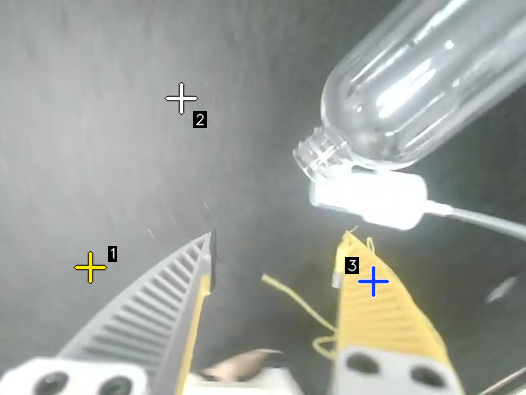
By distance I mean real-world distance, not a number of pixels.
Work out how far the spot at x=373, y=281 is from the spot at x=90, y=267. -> 14 cm
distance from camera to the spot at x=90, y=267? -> 18 cm
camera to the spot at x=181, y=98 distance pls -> 14 cm
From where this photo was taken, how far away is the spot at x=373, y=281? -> 10 cm
